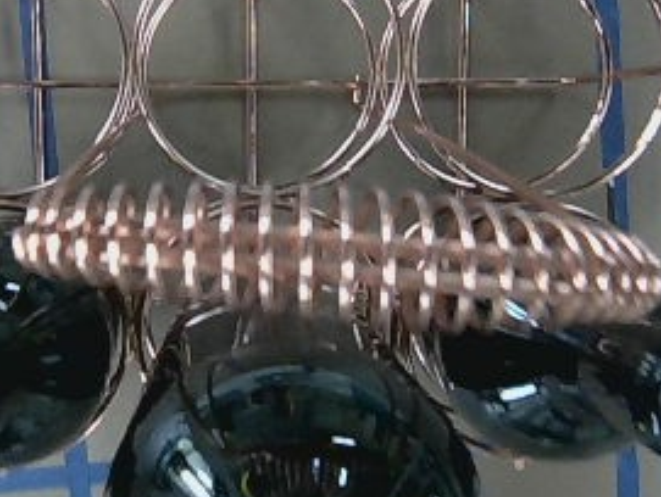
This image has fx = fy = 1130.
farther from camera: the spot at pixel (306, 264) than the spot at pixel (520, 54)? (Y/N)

N.

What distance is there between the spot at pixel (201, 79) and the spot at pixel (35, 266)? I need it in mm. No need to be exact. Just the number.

310

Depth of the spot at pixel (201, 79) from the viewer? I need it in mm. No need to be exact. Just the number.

460

